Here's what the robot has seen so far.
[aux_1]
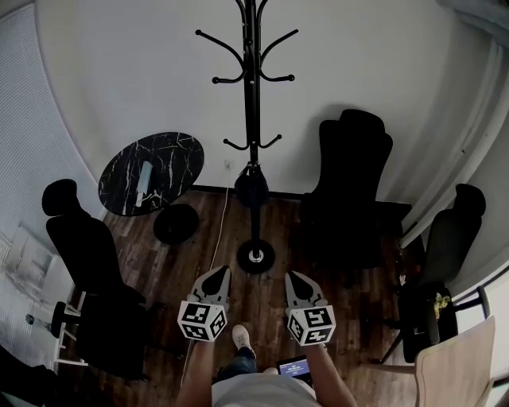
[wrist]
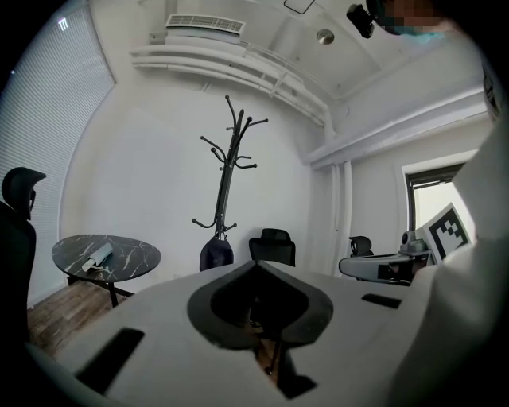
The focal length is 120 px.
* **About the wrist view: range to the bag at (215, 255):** 44.9 cm
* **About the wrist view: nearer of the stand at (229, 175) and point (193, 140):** The stand at (229, 175)
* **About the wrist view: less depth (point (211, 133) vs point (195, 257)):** Point (195, 257)
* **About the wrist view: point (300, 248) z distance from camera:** 151.1 cm
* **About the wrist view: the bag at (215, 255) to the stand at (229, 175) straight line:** 37.3 cm
